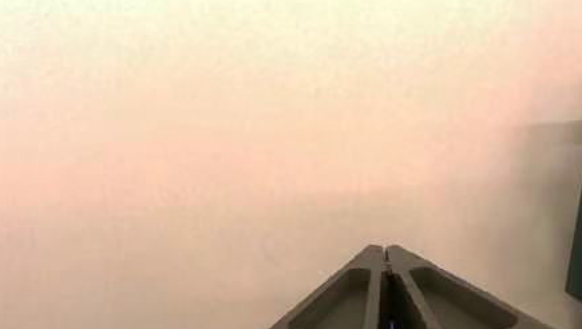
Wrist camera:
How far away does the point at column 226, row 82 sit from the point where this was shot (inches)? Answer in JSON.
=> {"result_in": 17.9}
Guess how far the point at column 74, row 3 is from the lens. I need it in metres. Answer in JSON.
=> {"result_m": 0.485}
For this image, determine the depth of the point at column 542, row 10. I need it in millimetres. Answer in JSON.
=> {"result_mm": 429}
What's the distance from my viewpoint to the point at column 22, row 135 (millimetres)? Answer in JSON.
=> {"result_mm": 473}
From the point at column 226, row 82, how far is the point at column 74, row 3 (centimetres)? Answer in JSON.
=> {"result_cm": 14.4}
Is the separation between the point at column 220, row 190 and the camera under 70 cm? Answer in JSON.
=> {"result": true}
